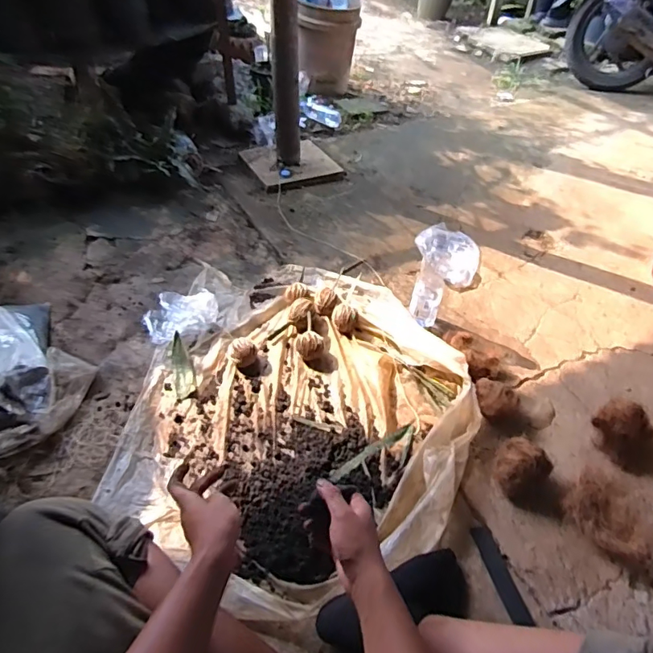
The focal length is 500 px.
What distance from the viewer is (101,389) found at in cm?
104.1

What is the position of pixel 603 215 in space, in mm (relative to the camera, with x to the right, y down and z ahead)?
(902, -362, 1615)

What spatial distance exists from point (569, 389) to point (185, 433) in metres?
0.814

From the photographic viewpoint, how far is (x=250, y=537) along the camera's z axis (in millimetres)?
817

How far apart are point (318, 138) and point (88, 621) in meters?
1.854

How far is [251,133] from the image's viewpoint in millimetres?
1978

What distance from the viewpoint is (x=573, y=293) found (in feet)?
4.368

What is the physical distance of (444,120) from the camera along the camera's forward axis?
2.233 m

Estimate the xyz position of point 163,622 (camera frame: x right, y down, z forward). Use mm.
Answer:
(-165, 300, 502)

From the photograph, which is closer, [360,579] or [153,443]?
[360,579]

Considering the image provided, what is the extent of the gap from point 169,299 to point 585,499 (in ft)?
3.093

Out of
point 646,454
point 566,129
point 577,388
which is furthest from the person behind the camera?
point 566,129

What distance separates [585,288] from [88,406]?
126.0 centimetres

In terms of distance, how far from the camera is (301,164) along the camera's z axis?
1.767 meters

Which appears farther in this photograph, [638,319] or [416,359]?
[638,319]

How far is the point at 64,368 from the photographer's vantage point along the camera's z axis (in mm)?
1035

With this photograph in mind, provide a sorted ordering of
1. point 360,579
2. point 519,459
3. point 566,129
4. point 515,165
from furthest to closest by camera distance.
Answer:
1. point 566,129
2. point 515,165
3. point 519,459
4. point 360,579

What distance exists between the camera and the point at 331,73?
2.278m

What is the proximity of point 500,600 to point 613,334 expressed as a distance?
0.746m

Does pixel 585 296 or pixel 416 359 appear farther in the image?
pixel 585 296

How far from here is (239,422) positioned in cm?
99.6

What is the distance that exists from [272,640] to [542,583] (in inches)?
17.03

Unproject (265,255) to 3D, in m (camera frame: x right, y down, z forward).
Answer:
(-0.173, -0.203, 1.414)
